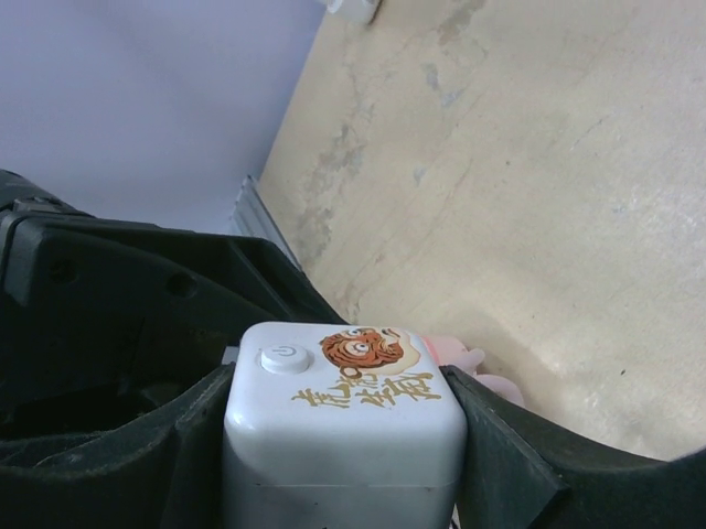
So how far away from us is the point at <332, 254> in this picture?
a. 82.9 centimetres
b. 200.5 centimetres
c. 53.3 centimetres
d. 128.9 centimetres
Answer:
c
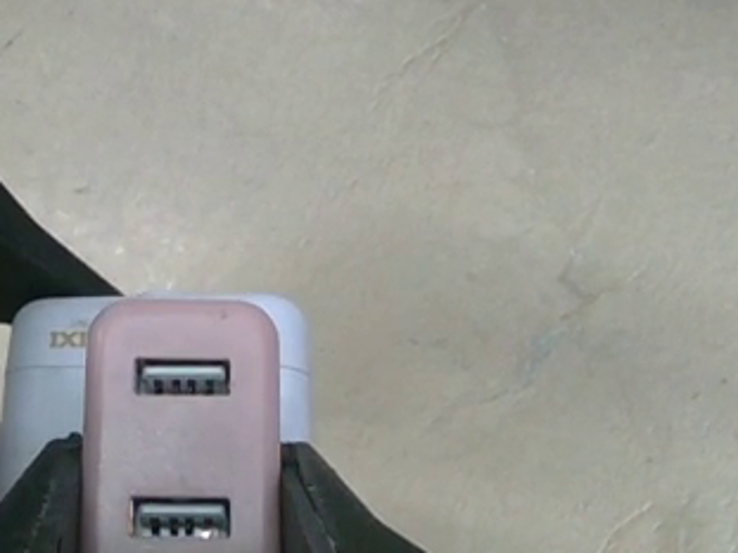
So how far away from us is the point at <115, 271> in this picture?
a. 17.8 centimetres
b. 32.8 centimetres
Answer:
b
